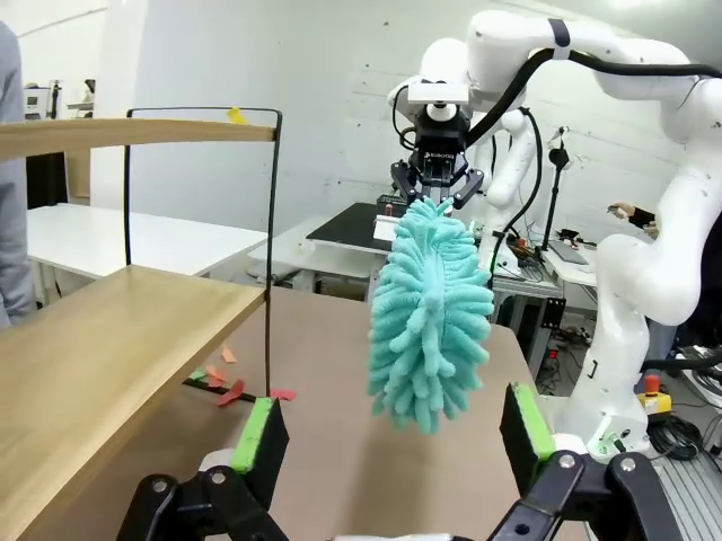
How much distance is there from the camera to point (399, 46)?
299.8 centimetres

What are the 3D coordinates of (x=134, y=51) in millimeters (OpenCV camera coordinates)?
(-998, -994, 1408)

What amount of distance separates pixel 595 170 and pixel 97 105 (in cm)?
363.2

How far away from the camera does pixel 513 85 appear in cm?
51.3

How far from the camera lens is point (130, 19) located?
1.36 metres

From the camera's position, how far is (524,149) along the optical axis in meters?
1.53

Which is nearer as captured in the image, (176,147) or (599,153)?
(176,147)

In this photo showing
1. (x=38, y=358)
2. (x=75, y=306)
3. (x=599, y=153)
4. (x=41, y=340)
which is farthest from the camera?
(x=599, y=153)

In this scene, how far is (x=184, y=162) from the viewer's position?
6.657 ft

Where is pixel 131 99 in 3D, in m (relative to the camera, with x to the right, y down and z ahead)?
(-1.010, -0.779, 1.478)

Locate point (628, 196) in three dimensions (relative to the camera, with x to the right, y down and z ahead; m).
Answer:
(2.412, -0.725, 3.091)

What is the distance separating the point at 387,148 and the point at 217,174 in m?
1.47

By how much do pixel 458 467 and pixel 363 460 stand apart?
0.11m

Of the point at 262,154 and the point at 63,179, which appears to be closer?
the point at 63,179

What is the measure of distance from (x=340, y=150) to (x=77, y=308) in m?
3.16

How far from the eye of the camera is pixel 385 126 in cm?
321.6

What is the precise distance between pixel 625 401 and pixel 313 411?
0.56 m

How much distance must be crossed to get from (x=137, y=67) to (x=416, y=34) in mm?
2355

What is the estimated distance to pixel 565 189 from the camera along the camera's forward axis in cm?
316.9

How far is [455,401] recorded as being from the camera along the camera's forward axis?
20.6 cm

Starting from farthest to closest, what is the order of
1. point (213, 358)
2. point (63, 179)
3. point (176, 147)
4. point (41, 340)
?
point (176, 147) → point (63, 179) → point (213, 358) → point (41, 340)

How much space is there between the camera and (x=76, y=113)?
1.71 meters

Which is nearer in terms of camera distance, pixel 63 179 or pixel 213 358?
pixel 213 358
